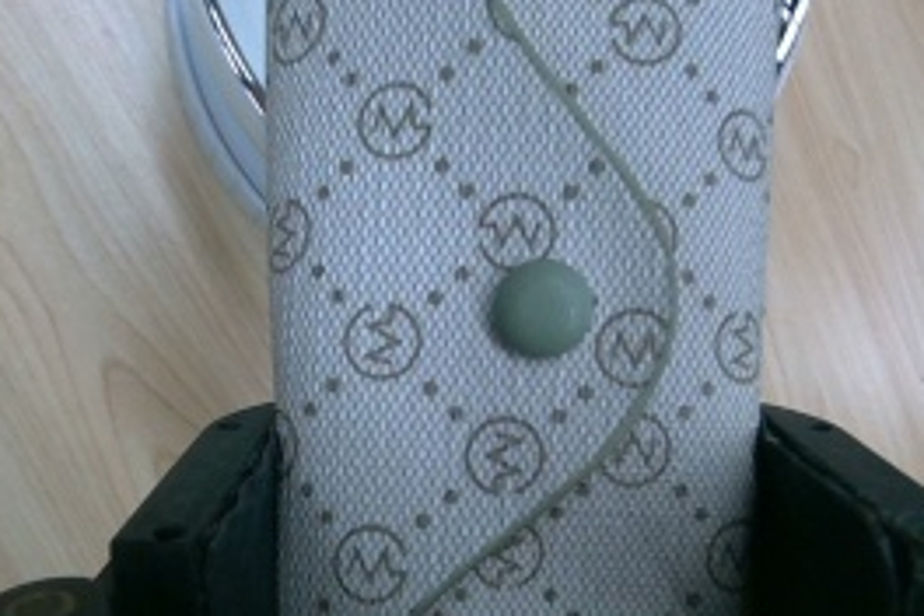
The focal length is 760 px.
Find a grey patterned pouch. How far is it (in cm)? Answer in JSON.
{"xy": [516, 127], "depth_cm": 8.0}
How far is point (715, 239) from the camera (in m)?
0.08
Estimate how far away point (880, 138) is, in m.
0.31
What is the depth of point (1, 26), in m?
0.20
